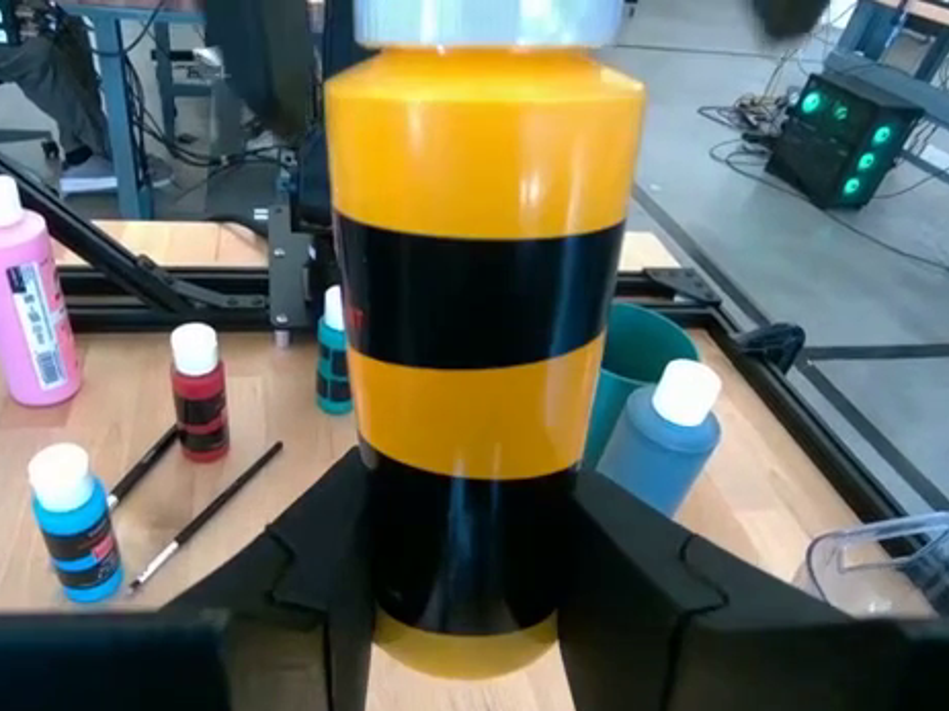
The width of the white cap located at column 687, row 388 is three centimetres.
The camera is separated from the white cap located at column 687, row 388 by thirty-three centimetres.
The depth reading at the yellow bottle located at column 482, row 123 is six centimetres.
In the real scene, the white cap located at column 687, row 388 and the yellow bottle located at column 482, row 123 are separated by thirty centimetres, point to point.
